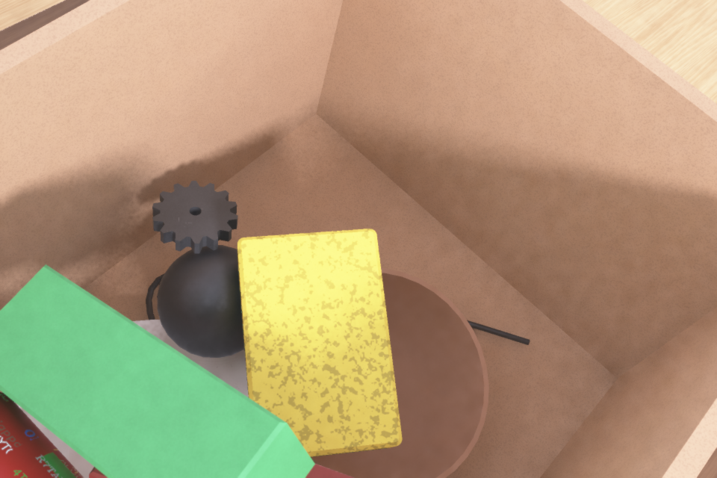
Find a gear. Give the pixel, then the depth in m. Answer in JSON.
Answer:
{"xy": [195, 216], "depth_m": 0.460}

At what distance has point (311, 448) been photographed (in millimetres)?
403

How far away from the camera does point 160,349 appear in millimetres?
294

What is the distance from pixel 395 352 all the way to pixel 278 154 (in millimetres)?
168

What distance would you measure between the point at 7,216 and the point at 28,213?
13mm

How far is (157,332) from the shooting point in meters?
0.49

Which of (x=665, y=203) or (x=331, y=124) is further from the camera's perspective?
(x=331, y=124)

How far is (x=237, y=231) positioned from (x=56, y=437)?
171 millimetres

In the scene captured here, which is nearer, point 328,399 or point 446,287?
point 328,399

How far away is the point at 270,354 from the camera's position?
0.41 metres

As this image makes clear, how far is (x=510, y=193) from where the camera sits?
0.52 m

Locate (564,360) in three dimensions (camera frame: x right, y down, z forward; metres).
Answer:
(0.137, 0.081, 0.555)

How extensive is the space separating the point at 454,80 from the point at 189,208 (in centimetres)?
17.0

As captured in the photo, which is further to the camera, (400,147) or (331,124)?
(331,124)

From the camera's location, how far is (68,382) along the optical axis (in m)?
0.29

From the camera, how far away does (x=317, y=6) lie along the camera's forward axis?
1.614 feet

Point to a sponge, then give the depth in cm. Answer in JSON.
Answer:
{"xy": [320, 338], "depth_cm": 41.8}

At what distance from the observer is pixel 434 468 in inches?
18.59

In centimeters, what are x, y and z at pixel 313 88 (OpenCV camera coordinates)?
(-3.1, -10.4, 57.5)
